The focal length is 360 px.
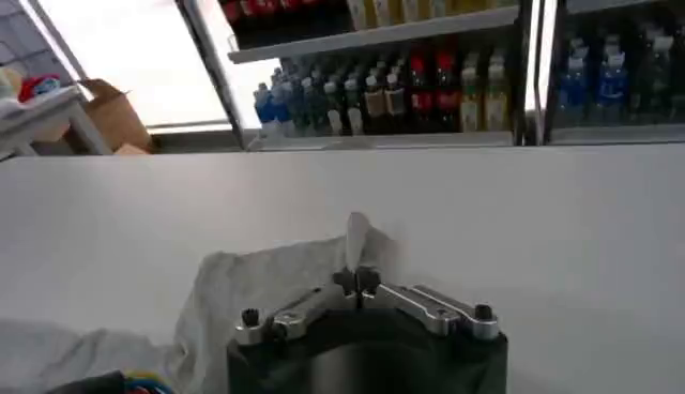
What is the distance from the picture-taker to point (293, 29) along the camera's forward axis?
109.6 cm

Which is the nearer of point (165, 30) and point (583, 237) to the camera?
point (583, 237)

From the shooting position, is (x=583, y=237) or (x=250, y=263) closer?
(x=583, y=237)

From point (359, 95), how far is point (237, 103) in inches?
48.67

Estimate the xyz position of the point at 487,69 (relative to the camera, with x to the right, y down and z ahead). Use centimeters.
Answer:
(39.4, -37.6, 98.5)

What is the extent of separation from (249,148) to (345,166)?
43.75 inches

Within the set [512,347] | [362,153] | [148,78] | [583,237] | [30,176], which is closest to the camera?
[512,347]

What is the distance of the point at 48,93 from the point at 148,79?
54.00 inches

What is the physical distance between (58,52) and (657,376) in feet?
11.106

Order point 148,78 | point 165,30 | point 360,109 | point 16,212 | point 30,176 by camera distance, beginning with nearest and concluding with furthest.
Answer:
point 16,212 < point 30,176 < point 360,109 < point 165,30 < point 148,78

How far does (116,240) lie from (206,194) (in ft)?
0.294

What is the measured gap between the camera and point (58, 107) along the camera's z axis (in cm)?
104.2

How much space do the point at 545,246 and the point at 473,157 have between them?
10.6 centimetres

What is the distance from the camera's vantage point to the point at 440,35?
3.505ft

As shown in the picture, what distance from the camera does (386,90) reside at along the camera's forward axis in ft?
3.531

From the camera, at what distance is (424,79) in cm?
101.1

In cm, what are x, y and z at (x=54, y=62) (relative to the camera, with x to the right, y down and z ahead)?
(-208.5, -100.5, 250.3)

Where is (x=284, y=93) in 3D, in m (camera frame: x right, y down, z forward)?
(-0.211, -0.373, 1.201)

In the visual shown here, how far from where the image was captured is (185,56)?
6.812ft

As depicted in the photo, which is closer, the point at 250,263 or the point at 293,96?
the point at 250,263

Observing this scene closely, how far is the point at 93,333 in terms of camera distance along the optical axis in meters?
0.237

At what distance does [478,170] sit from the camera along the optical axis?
277mm

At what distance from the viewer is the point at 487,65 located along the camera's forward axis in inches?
39.14
